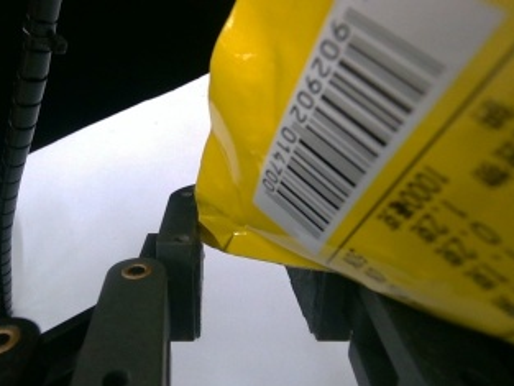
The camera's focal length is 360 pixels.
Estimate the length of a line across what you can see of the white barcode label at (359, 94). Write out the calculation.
True size ≈ 1.7 cm
Opposite edges: (311, 56), (408, 133)
Size in the image = √((408 − 311)² + (133 − 56)²) = 124 px
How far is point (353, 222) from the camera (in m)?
0.06
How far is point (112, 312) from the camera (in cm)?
6.1
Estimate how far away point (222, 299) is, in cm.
23.4
